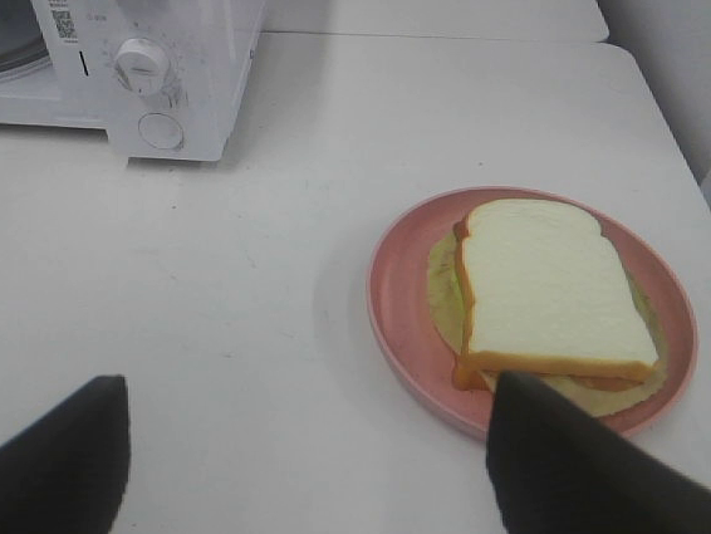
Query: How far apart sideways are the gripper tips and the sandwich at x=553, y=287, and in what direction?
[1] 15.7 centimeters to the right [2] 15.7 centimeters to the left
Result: 1
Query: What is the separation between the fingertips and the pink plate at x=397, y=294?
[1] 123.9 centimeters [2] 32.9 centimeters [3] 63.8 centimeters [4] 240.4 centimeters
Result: 2
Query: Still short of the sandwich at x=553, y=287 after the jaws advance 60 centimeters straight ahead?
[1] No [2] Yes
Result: 1
